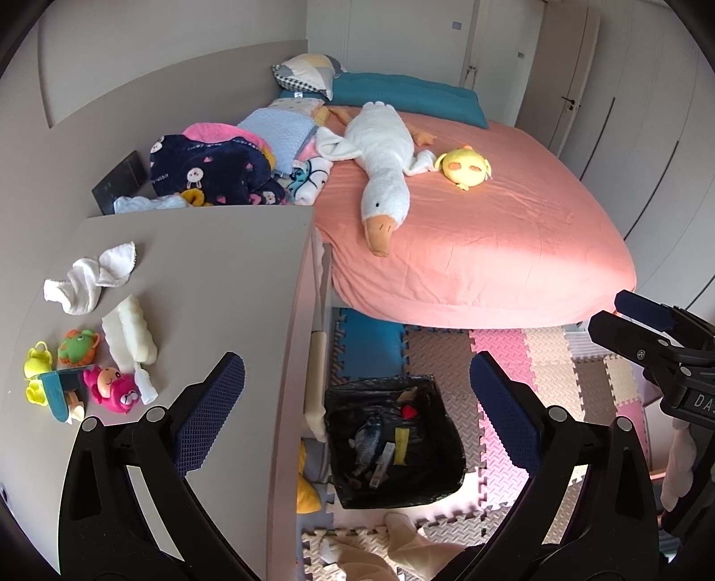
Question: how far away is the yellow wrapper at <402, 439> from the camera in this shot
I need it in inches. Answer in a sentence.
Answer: Measured from the camera, the yellow wrapper at <402, 439> is 30.6 in away.

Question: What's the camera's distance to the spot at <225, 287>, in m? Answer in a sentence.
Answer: The depth of the spot at <225, 287> is 0.259 m.

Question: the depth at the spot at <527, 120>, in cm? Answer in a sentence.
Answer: The spot at <527, 120> appears at a camera distance of 225.4 cm.

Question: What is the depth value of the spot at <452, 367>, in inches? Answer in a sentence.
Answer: The spot at <452, 367> is at a depth of 38.4 in.

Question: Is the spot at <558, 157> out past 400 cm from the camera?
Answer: no

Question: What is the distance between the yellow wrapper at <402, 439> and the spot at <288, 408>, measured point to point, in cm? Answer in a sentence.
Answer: The straight-line distance between the yellow wrapper at <402, 439> and the spot at <288, 408> is 70.1 cm.

